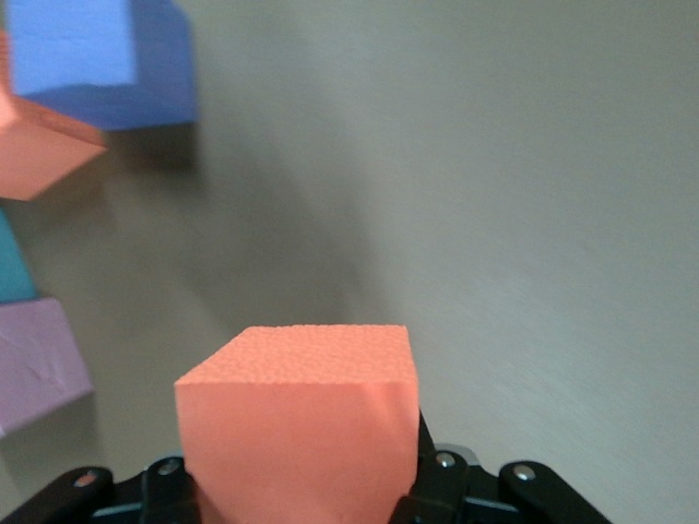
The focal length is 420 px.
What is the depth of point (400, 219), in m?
0.228
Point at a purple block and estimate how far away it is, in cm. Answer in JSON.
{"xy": [45, 376], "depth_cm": 22.5}
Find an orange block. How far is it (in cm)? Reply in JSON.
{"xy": [299, 417], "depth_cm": 9.8}
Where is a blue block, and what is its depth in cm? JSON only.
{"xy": [107, 62], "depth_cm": 18.6}
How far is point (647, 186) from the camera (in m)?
0.213
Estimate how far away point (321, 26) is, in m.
0.229
